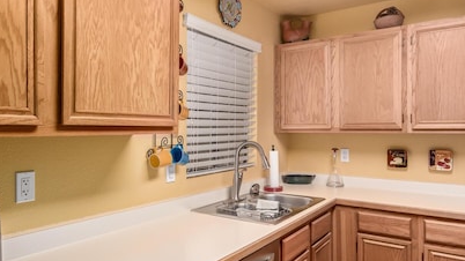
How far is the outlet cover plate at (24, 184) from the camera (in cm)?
138.7
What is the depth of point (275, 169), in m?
2.729
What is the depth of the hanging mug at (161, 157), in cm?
186.0
